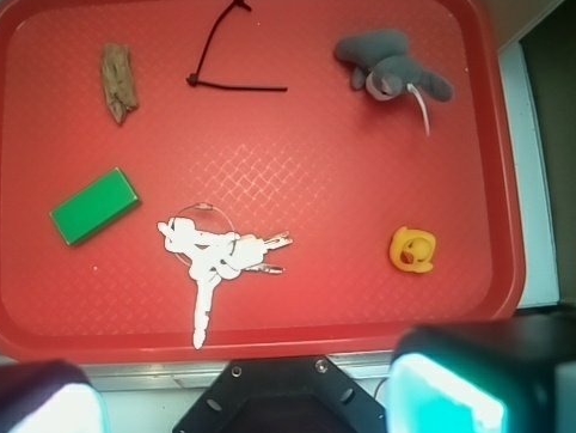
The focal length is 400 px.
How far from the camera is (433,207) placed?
1.079 feet

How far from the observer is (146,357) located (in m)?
0.27

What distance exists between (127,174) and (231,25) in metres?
0.15

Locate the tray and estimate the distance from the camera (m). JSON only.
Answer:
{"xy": [342, 166], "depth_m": 0.326}

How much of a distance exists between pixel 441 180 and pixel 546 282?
0.439 ft

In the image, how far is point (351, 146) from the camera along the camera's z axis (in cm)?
33.0

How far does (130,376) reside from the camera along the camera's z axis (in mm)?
295

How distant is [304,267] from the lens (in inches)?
12.19

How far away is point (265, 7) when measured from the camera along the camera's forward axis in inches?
13.36

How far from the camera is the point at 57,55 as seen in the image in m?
0.31

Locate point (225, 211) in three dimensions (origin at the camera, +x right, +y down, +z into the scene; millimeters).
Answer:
(-49, -5, 310)

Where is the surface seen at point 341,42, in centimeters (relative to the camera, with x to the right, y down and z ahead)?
(4.4, -14.2, 33.3)

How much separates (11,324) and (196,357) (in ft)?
0.49

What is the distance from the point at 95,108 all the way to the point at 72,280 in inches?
5.52

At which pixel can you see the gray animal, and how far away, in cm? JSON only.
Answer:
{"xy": [387, 68], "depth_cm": 31.4}

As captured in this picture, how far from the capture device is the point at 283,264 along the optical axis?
0.31 meters
